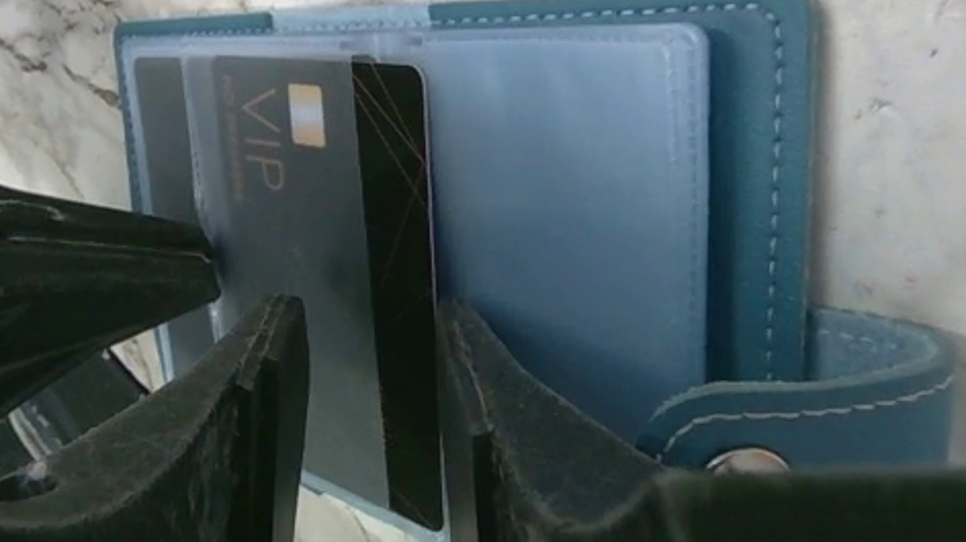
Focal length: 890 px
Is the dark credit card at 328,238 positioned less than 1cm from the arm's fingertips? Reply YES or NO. NO
